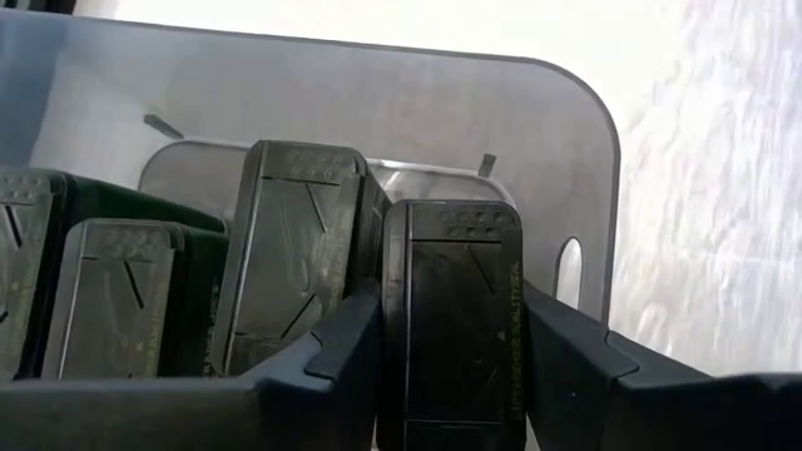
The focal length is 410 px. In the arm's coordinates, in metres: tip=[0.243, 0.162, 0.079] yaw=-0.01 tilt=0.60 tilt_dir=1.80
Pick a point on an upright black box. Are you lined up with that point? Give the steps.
Upright black box: at (451, 327)
Where the gripper would land if lowered straight down: (442, 300)
Gap right in the image ~ 0.003 m
Gap up in the image ~ -0.007 m
Image right, in the arm's axes = (cos(yaw), sin(yaw)) = (cos(-0.01), sin(-0.01)) = (1.000, -0.010)
Image up, in the arm's axes = (-sin(yaw), cos(yaw)) = (0.010, 1.000)
Move = gap right * image right + gap up * image up = 0.003 * (1.000, -0.010) + (-0.007) * (0.010, 1.000) = (0.003, -0.007) m
New position = tip + move = (0.243, 0.162) + (0.003, -0.007) = (0.246, 0.155) m
Distance to move = sqrt(0.003**2 + (-0.007)**2) = 0.008 m
Lined up (within 0.02 m)? 0.008 < 0.02, so yes
